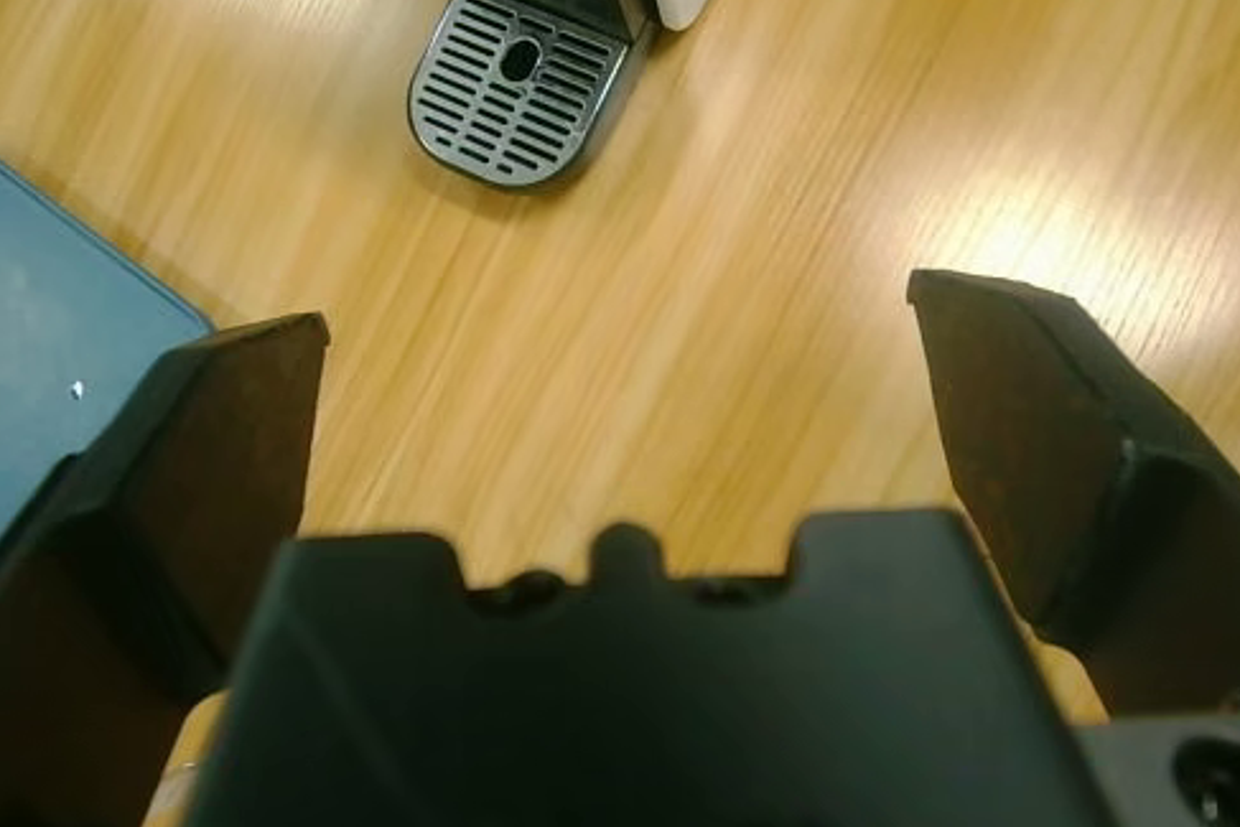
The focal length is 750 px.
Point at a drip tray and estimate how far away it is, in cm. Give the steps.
Location: (518, 82)
Edge pixels: (485, 178), (545, 13)
Size in pixels = sqrt((545 - 485)^2 + (178 - 13)^2) = 176 px
Actual size: about 7.4 cm
Depth = focal length * actual size / size in pixels = 750 * 7.4 / 176 = 31.5 cm
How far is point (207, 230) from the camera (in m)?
0.365
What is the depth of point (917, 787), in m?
0.041
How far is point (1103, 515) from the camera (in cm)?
7.6
